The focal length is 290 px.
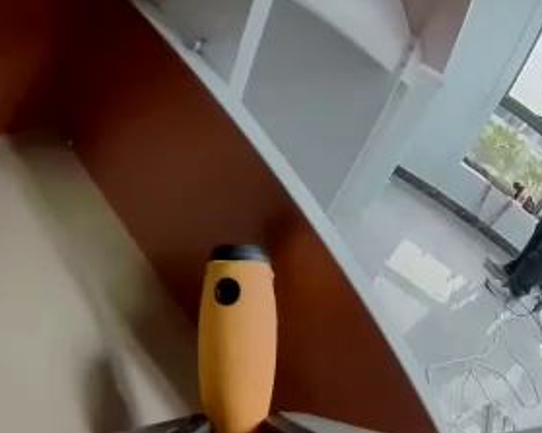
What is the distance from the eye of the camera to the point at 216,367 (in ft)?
0.30

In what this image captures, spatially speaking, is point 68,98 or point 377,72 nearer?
point 68,98

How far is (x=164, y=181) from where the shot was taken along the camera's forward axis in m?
0.14

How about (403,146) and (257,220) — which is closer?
(257,220)

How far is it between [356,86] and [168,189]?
560 millimetres

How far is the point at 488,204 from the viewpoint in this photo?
2.44 metres

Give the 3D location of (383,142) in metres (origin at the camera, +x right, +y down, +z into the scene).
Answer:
(0.551, -0.369, 1.432)

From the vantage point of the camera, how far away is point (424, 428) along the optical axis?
108 mm

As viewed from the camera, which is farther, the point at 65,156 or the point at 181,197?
the point at 65,156

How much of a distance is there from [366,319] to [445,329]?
4.325ft

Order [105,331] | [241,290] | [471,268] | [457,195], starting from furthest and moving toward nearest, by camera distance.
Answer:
[457,195] → [471,268] → [105,331] → [241,290]

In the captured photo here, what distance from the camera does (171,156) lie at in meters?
0.13

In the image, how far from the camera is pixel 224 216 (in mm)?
126

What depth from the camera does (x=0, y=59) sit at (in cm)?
10.6

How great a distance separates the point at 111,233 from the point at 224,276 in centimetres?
9.0

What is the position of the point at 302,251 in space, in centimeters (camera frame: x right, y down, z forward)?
(1.2, 1.3, 11.4)

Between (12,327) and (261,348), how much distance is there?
0.11 meters

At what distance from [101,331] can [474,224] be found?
3135mm

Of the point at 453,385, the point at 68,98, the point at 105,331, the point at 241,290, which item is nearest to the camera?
the point at 241,290

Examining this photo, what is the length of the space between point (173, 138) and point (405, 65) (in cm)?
55.8

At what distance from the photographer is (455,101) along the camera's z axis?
2.25 meters

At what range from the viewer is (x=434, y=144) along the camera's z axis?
8.042 feet

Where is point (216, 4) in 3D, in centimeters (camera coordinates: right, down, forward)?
(-2.0, -8.8, 11.0)
